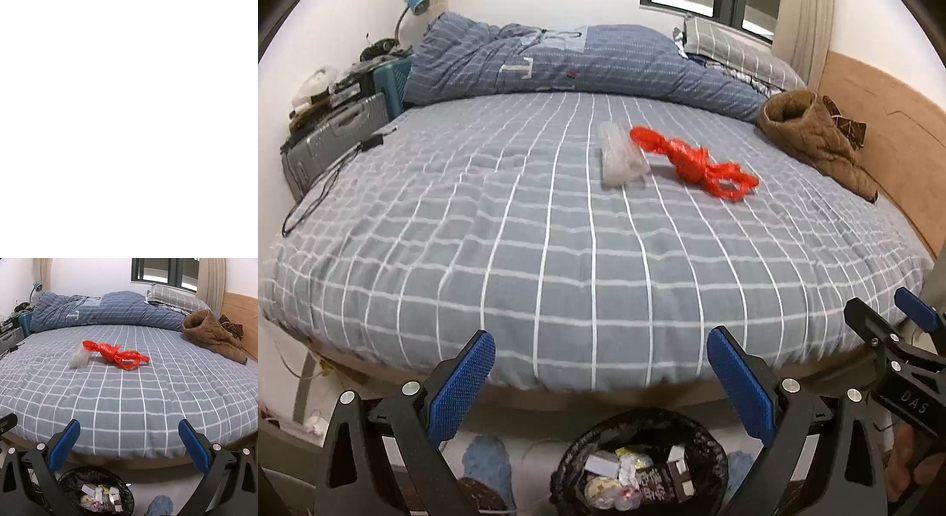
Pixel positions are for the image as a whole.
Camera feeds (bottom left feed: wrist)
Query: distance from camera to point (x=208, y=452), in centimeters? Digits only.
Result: 5.8
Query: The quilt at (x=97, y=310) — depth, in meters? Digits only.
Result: 0.820
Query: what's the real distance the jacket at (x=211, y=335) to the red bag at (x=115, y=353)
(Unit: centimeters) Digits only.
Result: 57.8
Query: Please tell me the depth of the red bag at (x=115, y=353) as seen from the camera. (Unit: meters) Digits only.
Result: 0.371
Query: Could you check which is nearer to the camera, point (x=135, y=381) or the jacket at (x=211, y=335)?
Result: point (x=135, y=381)
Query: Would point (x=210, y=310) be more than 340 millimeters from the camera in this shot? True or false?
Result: True
